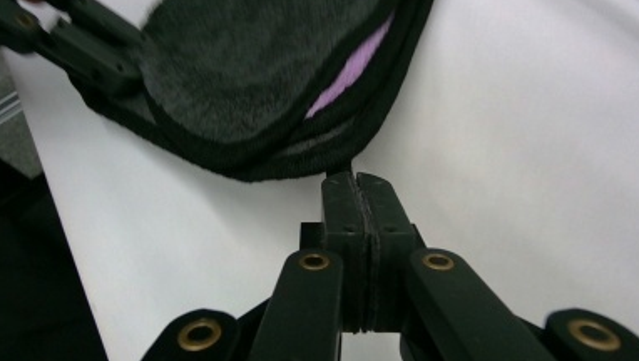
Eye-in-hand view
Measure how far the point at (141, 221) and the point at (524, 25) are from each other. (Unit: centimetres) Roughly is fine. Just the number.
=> 22
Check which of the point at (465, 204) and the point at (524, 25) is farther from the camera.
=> point at (524, 25)
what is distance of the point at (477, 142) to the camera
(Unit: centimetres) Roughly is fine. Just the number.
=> 17
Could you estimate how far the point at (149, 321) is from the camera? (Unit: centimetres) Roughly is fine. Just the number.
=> 16
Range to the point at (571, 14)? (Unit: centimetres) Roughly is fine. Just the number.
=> 18
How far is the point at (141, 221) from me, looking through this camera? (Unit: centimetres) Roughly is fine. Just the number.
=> 18
